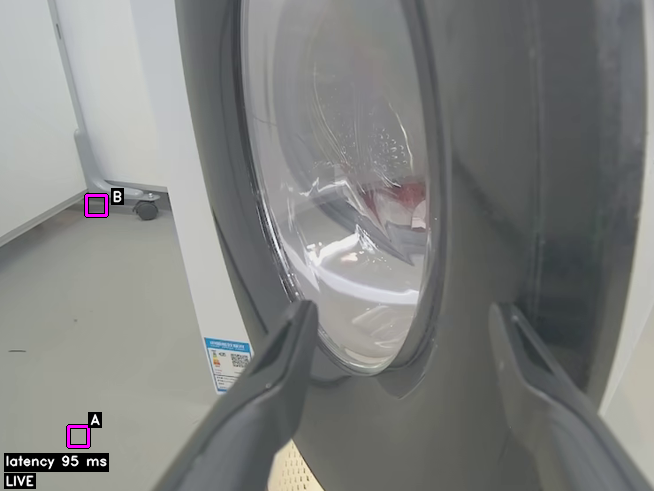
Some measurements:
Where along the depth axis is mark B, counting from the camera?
1.43 metres
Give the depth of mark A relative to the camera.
0.66 metres
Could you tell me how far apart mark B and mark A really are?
0.92 metres
